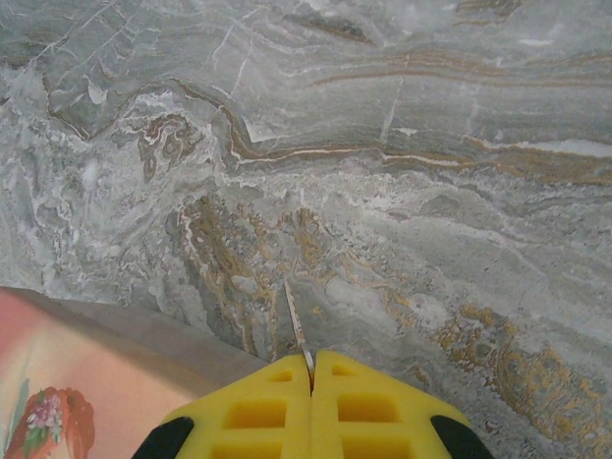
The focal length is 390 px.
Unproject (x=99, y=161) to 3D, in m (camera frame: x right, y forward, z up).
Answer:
(-0.149, 0.275, 0.049)

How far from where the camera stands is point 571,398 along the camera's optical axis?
0.140m

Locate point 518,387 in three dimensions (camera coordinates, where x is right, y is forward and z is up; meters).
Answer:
(0.082, 0.147, -0.061)

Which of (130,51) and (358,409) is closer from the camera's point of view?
(358,409)

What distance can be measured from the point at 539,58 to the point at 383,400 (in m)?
0.180

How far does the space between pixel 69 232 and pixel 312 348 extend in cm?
19.7

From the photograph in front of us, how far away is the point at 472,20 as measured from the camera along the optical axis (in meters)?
0.194

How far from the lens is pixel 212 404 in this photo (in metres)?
0.069

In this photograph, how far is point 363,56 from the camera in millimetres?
213

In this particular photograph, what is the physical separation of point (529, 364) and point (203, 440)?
13.7cm

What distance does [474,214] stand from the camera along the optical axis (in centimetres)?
17.0

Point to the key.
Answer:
[297,322]

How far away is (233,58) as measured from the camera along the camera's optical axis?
9.91 inches

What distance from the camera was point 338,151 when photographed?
0.204 meters

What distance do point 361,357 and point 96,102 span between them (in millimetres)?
273

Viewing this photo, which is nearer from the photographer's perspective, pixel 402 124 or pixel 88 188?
pixel 402 124

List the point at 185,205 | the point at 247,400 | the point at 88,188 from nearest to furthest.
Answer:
the point at 247,400 < the point at 185,205 < the point at 88,188

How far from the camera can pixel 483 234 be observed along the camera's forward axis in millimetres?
166
